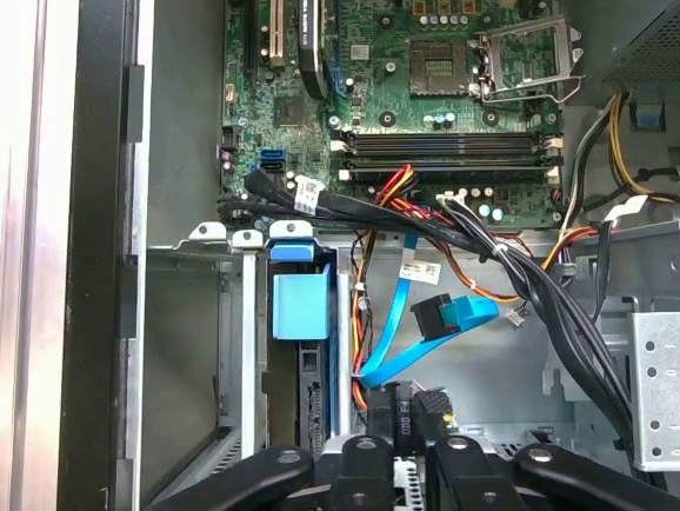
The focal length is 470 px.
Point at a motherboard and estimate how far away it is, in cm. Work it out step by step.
Pixel: (367, 58)
Edge pixels: (224, 88), (554, 88)
Apparent size = 554 - 224 = 330 px
Actual size ~ 23.6 cm
Distance = focal length * actual size / apparent size = 470 * 23.6 / 330 = 33.6 cm
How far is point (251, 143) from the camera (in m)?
0.339
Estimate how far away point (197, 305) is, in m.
0.298
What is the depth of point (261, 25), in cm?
34.2
